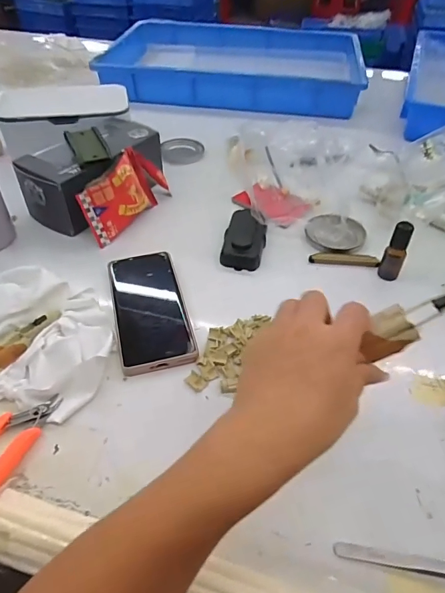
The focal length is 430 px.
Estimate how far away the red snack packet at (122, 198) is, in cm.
57.1
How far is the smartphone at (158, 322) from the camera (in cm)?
46.8
